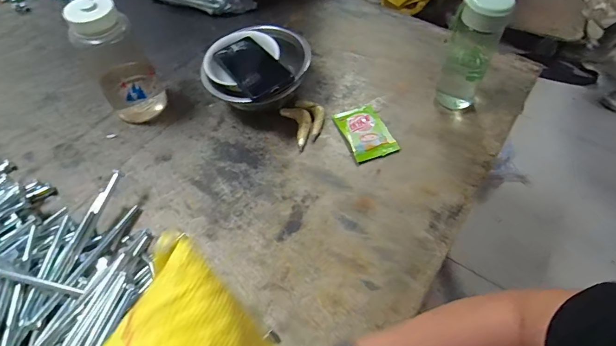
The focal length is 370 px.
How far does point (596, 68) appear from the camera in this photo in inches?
66.82

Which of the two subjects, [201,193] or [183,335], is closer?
[183,335]

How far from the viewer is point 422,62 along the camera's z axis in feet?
2.44

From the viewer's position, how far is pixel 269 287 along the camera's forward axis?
500mm

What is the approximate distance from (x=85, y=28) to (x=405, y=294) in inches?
22.67

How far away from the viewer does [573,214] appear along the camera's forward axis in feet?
4.56

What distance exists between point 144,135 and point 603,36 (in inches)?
76.85

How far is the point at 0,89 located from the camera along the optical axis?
2.359 ft

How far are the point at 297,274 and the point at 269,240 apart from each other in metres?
0.06

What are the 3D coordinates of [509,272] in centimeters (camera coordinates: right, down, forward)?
(65.5, 32.1, 118.7)

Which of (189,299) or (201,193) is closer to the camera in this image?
(189,299)

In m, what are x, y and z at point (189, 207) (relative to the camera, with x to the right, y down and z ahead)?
(-0.180, 0.052, 0.576)

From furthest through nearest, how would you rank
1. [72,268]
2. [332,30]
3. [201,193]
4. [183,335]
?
[332,30], [201,193], [72,268], [183,335]

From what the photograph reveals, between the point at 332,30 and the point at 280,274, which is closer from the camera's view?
the point at 280,274

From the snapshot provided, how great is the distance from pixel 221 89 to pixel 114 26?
0.17 metres

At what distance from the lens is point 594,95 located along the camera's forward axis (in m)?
1.60

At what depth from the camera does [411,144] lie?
616mm

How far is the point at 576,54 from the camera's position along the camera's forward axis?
5.798 feet

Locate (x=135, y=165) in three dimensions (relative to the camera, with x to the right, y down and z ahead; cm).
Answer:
(-27.7, -1.3, 61.1)

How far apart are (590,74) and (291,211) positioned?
1.82 metres

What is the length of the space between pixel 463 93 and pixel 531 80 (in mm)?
153

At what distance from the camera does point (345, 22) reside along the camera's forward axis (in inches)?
32.44

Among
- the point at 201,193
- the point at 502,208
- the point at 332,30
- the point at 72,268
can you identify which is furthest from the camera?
the point at 502,208
